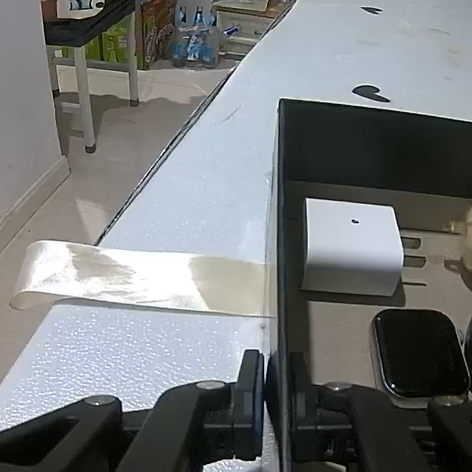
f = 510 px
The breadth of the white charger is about 0.042 meters.
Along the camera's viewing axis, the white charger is 0.210 meters out.
